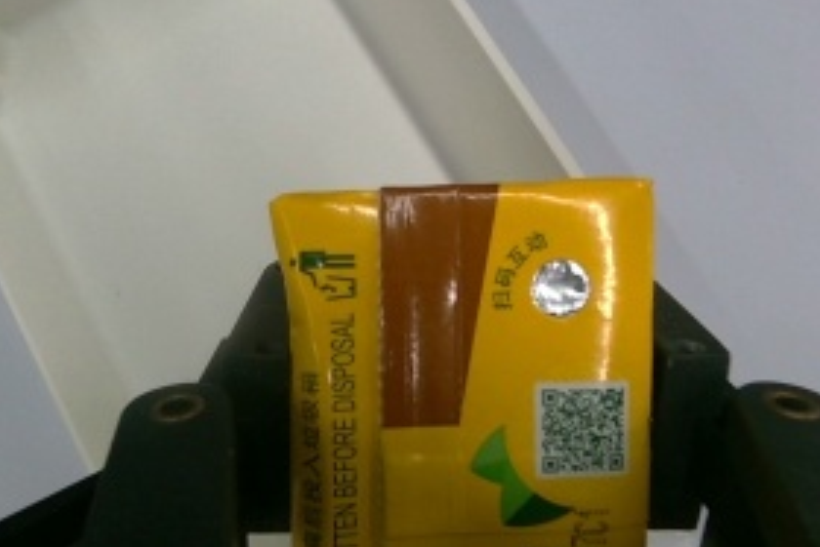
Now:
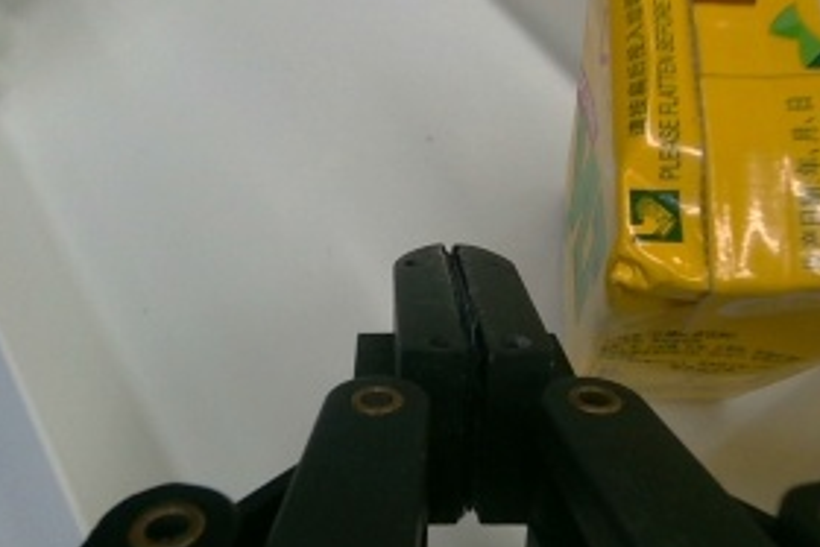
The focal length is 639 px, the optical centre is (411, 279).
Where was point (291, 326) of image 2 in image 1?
[229, 318]
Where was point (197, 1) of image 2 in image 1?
[168, 48]
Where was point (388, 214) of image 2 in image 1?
hidden
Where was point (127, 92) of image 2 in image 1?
[107, 116]
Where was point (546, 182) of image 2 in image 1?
hidden
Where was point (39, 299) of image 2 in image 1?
[39, 282]
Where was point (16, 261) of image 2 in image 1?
[20, 251]
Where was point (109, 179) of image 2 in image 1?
[91, 188]
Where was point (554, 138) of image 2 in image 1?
hidden
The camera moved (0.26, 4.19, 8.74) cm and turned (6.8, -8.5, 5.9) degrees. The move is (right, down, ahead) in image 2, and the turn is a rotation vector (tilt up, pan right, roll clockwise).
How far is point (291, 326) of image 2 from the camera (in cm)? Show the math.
Match in image 1: (229, 318)
Lens distortion: small
Without the rotation = (229, 318) rotated by (-6.8, 8.5, -5.9) degrees = (335, 406)
Disparity in y = 406 - 326 = 80 px
Pixels from centre = 406 - 279 = 127 px
Depth = (focal length · move down - pixels from centre · move ahead) / disparity = (639 · 4.19 - 127 · 8.74) / 80 = (2677.41 - 1109.98) / 80 = 1567.43 / 80 = 19.6 cm
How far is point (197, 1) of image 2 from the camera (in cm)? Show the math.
Match in image 1: (168, 48)
Lens distortion: small
Without the rotation = (168, 48) rotated by (-6.8, 8.5, -5.9) degrees = (261, 158)
Disparity in y = 158 - 1 = 157 px
Pixels from centre = 158 - 279 = -121 px
Depth = (focal length · move down - pixels from centre · move ahead) / disparity = (639 · 4.19 - (-121) · 8.74) / 157 = (2677.41 - (-1057.54)) / 157 = 3734.95 / 157 = 23.8 cm
